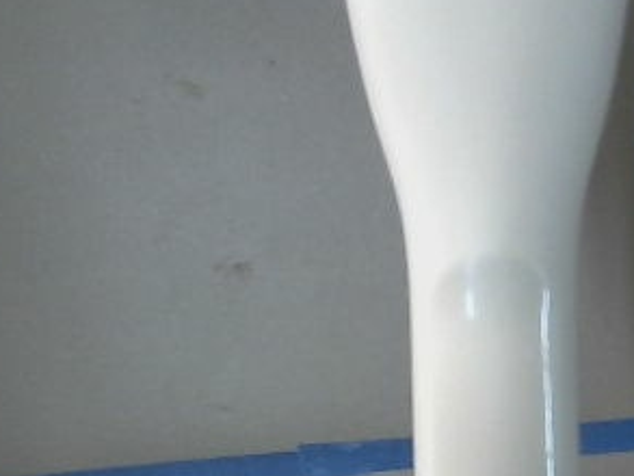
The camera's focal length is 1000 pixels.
closer one (the spot at pixel [483, 122], the spot at pixel [27, 204]) = the spot at pixel [483, 122]
which farther the spot at pixel [546, 470] vs the spot at pixel [63, 165] = the spot at pixel [63, 165]
sensor-to-spot at pixel [632, 44] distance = 21.4 cm
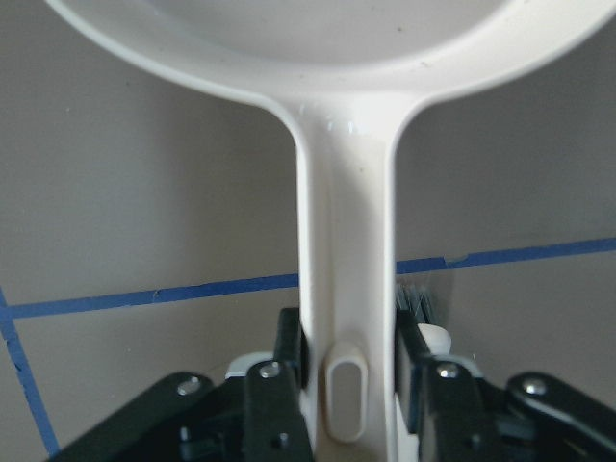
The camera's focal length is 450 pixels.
closer one (the spot at pixel [537, 43], the spot at pixel [460, 302]) = the spot at pixel [537, 43]
which farther the spot at pixel [1, 192] vs the spot at pixel [462, 298] = the spot at pixel [462, 298]
sensor-to-spot at pixel [12, 277] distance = 26.6 cm
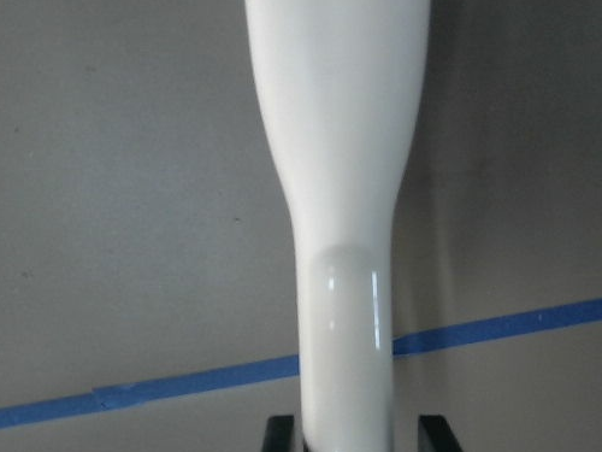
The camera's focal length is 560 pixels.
closer one (the spot at pixel [523, 438], the spot at pixel [293, 141]) = the spot at pixel [293, 141]
which farther the spot at pixel [588, 315] vs the spot at pixel [245, 59] = the spot at pixel [588, 315]
sensor-to-spot at pixel [520, 238] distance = 19.1 cm
